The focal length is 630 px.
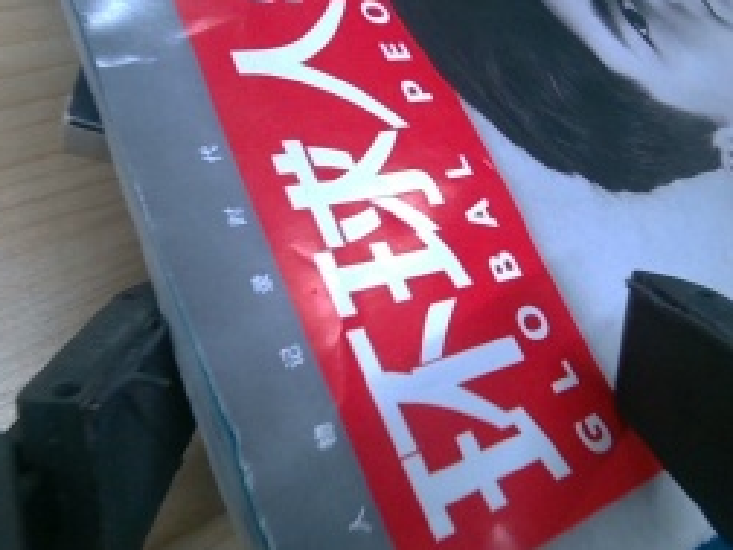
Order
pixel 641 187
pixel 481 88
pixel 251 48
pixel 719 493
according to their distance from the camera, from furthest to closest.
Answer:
pixel 641 187 > pixel 481 88 > pixel 251 48 > pixel 719 493

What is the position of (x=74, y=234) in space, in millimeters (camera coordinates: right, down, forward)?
(-66, -9, 140)

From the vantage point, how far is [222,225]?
0.080m

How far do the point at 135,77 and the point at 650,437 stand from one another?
8.6 centimetres

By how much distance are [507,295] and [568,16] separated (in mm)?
96

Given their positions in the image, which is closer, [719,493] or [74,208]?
[719,493]

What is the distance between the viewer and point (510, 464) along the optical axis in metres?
0.084

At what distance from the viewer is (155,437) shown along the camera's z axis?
7.4cm

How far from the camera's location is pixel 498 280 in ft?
0.316

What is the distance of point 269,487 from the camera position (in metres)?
0.069

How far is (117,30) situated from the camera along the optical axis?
0.087 m

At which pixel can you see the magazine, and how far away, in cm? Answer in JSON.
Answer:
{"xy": [350, 222], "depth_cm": 8.9}

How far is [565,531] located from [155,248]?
6.3 cm

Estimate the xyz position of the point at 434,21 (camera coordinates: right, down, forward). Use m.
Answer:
(0.013, -0.049, 0.124)

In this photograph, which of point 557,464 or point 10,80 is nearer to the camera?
point 557,464

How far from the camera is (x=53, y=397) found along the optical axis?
6.2 cm

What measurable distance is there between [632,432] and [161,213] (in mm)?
74

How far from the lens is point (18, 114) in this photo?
0.482 ft
